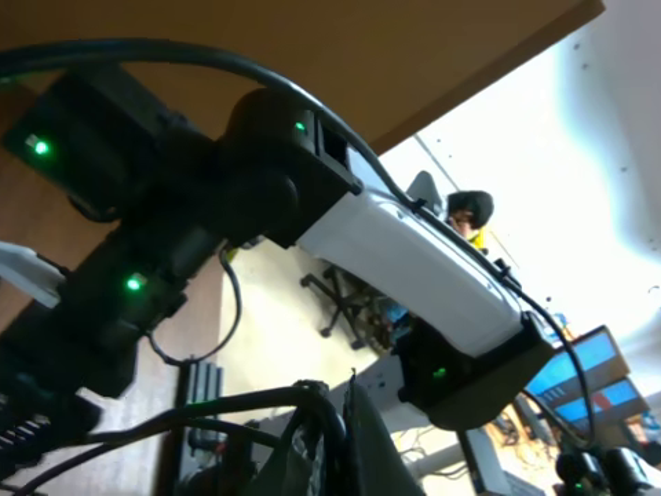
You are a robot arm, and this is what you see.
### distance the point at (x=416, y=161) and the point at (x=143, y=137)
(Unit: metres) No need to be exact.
2.6

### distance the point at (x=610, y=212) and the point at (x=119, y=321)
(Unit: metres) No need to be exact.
3.4

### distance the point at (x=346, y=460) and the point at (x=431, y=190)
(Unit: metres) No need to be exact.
2.6

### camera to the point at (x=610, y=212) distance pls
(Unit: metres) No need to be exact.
2.9

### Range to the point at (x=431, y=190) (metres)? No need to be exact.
2.6

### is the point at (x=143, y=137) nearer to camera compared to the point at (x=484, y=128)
yep

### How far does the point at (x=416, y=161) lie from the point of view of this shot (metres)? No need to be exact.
2.7

